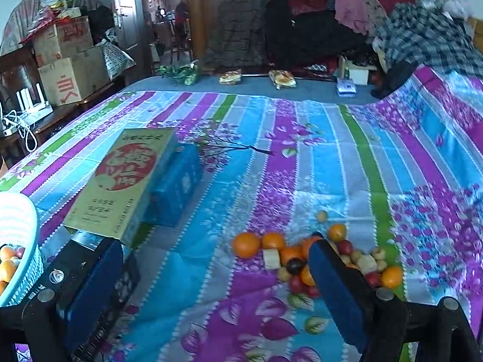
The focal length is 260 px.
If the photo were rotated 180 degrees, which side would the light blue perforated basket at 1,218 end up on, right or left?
right

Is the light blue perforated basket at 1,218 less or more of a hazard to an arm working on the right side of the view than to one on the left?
less

